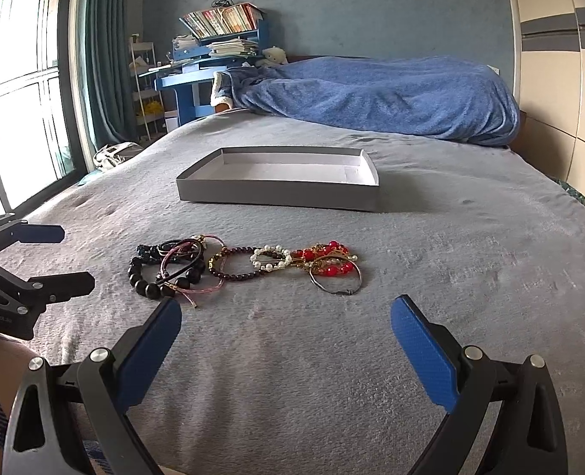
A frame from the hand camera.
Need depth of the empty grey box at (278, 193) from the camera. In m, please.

about 0.346 metres

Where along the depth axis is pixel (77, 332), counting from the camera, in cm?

about 16.0 centimetres

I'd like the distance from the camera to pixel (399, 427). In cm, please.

about 11.6 centimetres

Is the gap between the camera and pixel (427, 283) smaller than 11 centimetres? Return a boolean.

false

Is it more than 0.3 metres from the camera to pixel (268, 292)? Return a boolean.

false

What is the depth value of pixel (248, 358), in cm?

about 16.6 centimetres

